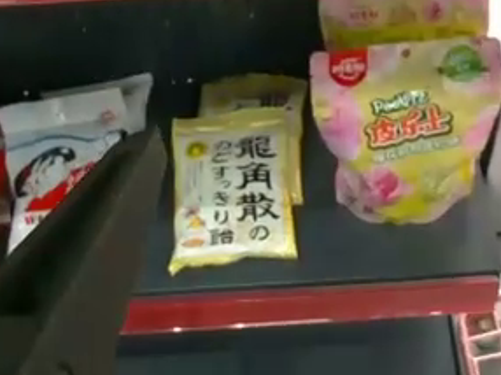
Looking at this image, is the yellow bag @ 235,193 too wide for a gripper whose fingers open to 0.2 metres?
a: No
b: Yes
=> a
Keeping the yellow bag @ 235,193 where it is, which way must the pale green pouch be moved to reach it, right or left?
a: left
b: right
=> a
Toward the pale green pouch, does the yellow bag @ 235,193 need to move up or down in the image?
a: up
b: down
=> a
